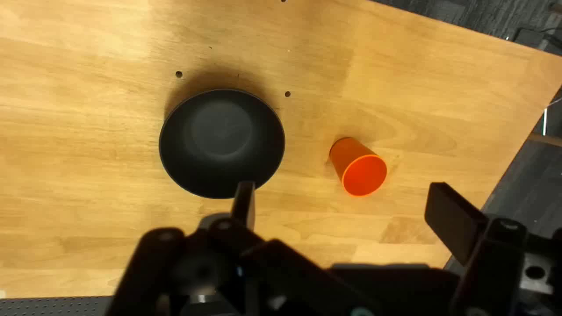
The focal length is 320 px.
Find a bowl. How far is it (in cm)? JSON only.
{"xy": [221, 136], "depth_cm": 50.8}
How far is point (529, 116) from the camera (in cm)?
62.6
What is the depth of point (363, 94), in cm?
52.7
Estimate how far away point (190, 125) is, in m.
0.485
